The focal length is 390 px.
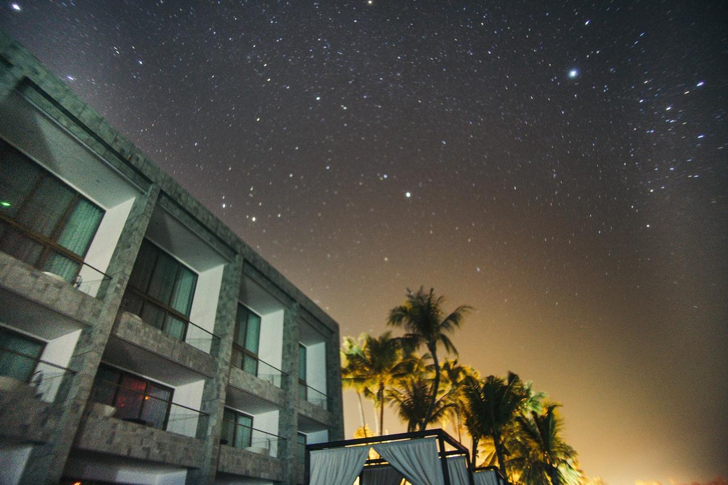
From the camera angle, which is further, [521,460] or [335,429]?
[521,460]

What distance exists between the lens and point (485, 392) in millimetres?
18641

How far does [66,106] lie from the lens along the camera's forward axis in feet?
30.3

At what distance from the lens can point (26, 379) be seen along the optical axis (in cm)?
845

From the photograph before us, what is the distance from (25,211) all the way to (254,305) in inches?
362

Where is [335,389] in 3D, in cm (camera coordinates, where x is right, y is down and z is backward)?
(-138, 721, -1912)

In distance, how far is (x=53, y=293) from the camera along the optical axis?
324 inches

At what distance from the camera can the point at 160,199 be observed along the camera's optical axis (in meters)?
11.9

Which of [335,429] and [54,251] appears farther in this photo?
[335,429]

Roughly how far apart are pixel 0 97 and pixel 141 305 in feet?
21.4

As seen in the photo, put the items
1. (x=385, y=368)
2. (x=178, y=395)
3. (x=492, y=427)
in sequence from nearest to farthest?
(x=178, y=395)
(x=492, y=427)
(x=385, y=368)

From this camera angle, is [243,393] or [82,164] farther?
[243,393]

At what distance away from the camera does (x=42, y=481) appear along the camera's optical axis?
23.1 feet

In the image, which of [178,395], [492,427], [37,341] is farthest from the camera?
[492,427]

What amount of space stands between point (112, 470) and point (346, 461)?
19.3 feet

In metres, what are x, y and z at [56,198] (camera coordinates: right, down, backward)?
(-8.32, -1.20, -10.52)

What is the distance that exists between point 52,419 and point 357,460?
6.62 meters

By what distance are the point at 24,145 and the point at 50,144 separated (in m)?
0.63

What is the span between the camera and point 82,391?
7.98 metres

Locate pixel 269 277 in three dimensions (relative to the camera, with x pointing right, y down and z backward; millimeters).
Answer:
(-4009, 1493, -16484)

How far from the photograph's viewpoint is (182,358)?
440 inches

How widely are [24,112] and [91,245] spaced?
3.87 meters

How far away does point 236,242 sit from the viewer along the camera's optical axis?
1493cm
